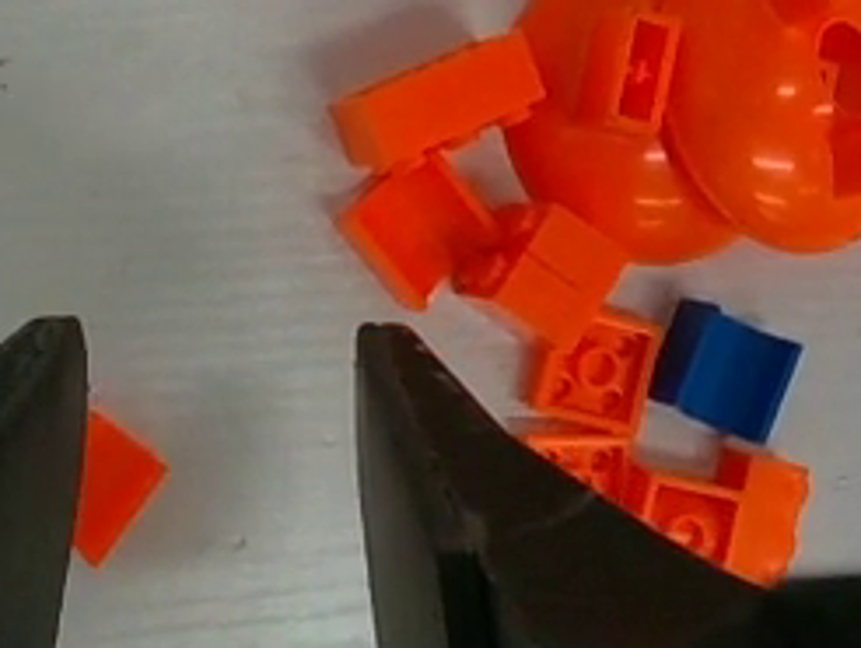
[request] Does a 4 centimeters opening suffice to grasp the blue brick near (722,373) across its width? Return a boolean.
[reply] True
